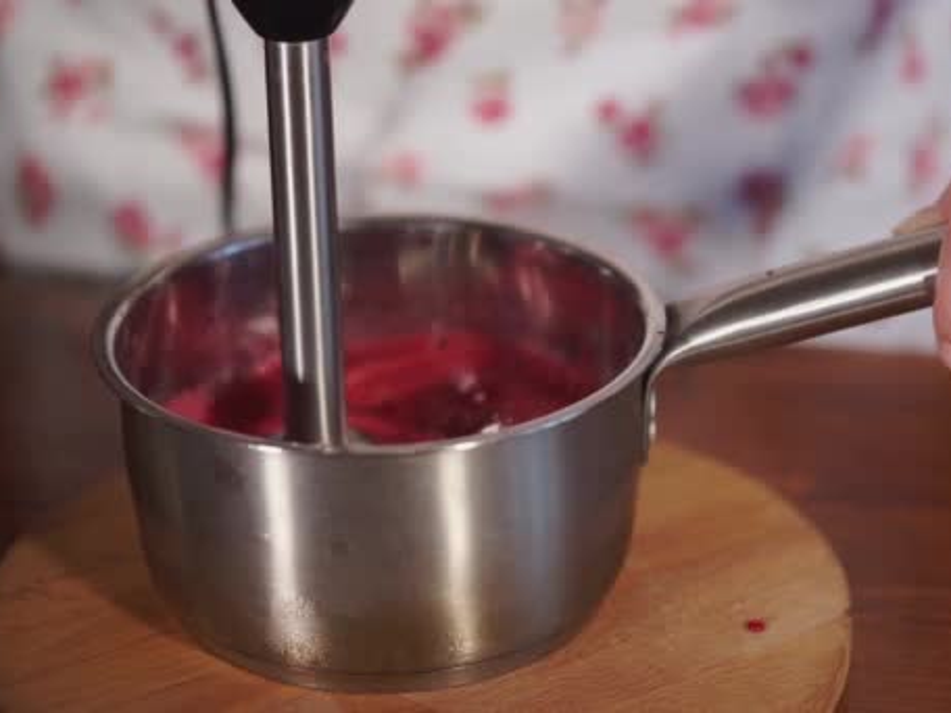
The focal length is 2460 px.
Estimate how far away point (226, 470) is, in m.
0.650
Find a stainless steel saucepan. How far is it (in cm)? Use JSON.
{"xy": [453, 501], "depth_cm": 65.1}
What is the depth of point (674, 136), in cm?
103.0
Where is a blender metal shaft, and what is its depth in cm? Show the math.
Pixel: (307, 238)
Edges: (295, 42), (315, 443)
Apparent size = √((315 − 295)² + (443 − 42)²) = 401 px
Physical size ≈ 11.1 cm
Depth = focal length × physical size / apparent size = 2460 × 11.1 / 401 = 68.1 cm
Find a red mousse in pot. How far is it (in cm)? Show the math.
Pixel: (409, 390)
Edges: (167, 407), (597, 378)
Apparent size = √((597 − 167)² + (407 − 378)²) = 431 px
Physical size ≈ 13.5 cm
Depth = focal length × physical size / apparent size = 2460 × 13.5 / 431 = 77.1 cm
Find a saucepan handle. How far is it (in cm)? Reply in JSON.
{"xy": [822, 294], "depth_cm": 69.3}
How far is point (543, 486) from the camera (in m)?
0.665
